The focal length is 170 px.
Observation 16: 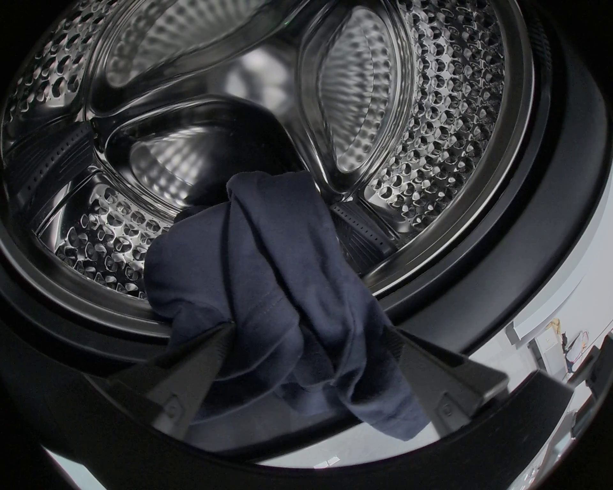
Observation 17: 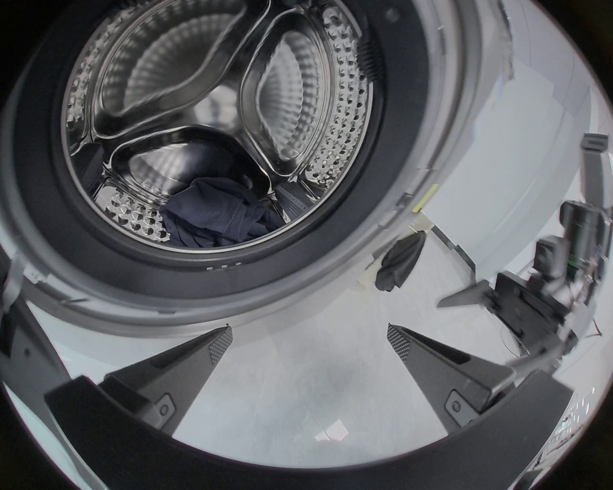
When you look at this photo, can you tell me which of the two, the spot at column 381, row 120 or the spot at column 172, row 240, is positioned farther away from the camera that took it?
the spot at column 172, row 240

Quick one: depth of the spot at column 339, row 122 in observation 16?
8.7 in

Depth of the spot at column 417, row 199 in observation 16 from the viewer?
10.0 in

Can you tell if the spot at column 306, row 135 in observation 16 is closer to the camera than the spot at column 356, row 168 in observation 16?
yes

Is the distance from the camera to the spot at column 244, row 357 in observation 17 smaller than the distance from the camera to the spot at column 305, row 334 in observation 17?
yes

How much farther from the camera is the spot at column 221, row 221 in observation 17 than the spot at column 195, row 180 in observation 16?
1.9 in

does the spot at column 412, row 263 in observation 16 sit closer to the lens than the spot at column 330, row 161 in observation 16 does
yes

